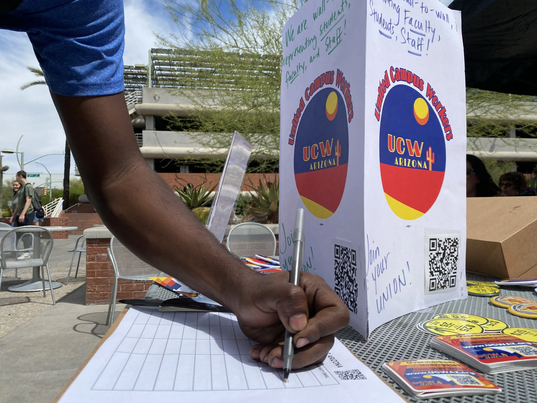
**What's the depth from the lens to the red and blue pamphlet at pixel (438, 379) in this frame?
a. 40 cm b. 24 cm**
a.

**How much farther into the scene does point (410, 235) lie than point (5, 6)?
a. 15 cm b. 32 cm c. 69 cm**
a.

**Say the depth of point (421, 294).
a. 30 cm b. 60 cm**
b.

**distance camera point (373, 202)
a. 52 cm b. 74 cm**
a.

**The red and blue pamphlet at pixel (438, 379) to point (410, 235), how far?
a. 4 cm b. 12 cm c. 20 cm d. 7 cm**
c.

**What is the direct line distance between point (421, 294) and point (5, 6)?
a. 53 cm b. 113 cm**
a.

